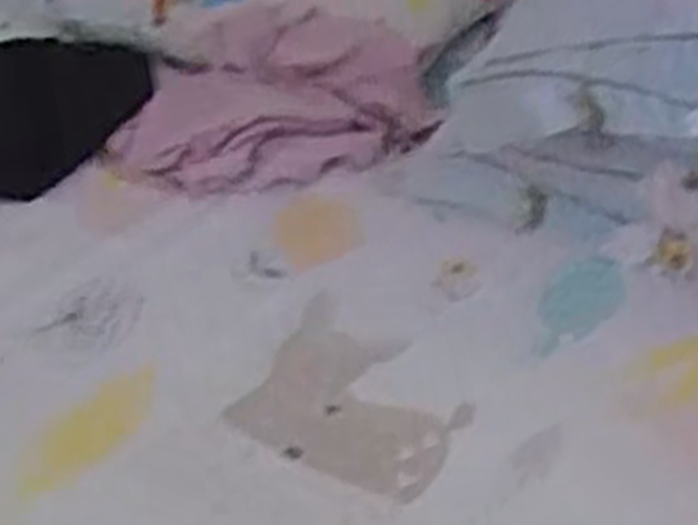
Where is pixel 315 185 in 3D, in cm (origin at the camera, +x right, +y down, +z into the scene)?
(-3.1, -6.9, 115.3)

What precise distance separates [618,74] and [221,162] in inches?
14.33

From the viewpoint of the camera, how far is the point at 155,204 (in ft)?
3.715

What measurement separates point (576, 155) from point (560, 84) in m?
0.080

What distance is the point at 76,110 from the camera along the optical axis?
1.292 meters

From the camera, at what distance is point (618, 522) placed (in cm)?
86.5

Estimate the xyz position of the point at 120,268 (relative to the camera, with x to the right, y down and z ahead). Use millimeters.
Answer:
(-193, 5, 1068)

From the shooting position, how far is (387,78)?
3.942ft

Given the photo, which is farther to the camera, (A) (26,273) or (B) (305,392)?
(A) (26,273)

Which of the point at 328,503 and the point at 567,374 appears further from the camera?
the point at 567,374

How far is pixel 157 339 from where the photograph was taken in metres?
1.023

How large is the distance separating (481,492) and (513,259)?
23.3 cm

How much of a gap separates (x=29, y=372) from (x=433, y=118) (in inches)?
17.38

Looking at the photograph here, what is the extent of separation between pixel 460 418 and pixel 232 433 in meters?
0.165

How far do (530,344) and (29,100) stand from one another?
593 mm

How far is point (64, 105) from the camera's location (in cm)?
128.8

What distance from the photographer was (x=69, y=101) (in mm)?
1289

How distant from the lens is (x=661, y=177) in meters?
1.005

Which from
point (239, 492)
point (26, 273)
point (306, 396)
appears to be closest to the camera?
point (239, 492)

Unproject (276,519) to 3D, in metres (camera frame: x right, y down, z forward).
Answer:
(-0.048, 0.170, 0.840)

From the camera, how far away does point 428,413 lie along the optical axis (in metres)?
0.925

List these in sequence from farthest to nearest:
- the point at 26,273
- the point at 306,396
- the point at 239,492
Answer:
the point at 26,273, the point at 306,396, the point at 239,492

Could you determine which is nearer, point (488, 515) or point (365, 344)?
point (488, 515)
